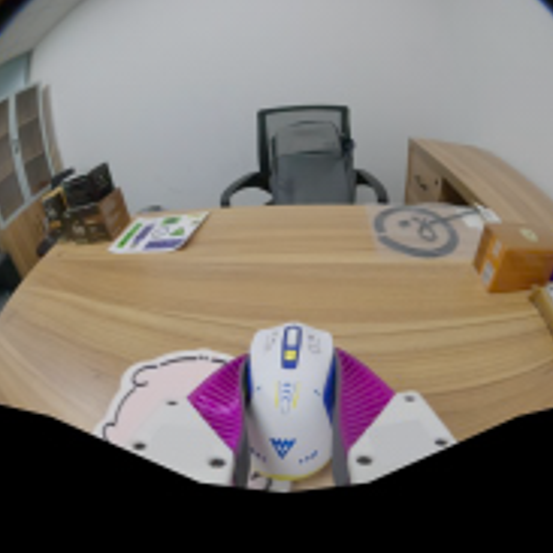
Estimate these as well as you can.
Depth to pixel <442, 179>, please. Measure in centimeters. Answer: 74.0 cm
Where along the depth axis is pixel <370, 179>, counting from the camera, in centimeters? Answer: 98.4 cm
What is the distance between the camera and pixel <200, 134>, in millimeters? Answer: 1518 mm
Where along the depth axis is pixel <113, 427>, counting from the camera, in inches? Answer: 8.0 in
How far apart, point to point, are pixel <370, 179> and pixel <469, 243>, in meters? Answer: 0.699 m
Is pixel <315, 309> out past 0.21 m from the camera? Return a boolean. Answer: True
